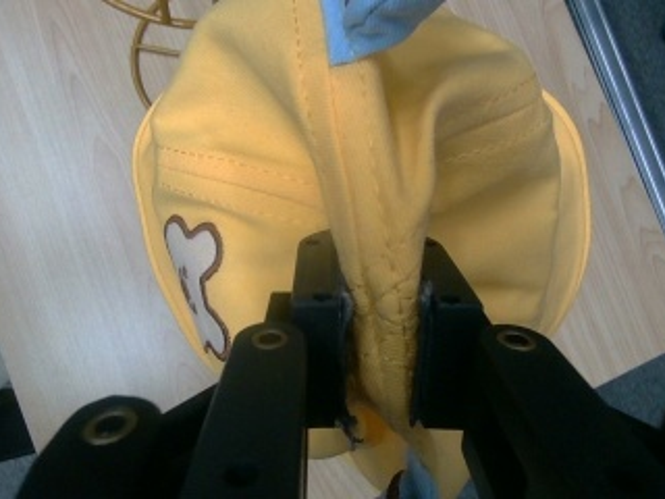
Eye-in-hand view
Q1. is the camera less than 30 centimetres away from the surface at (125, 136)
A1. no

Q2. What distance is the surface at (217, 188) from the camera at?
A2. 12.2 centimetres

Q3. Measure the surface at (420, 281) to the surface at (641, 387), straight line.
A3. 134.8 centimetres

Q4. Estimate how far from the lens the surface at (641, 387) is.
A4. 114.9 centimetres

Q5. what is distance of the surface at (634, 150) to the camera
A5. 116.0 centimetres

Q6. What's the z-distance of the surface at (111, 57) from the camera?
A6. 38.5 centimetres

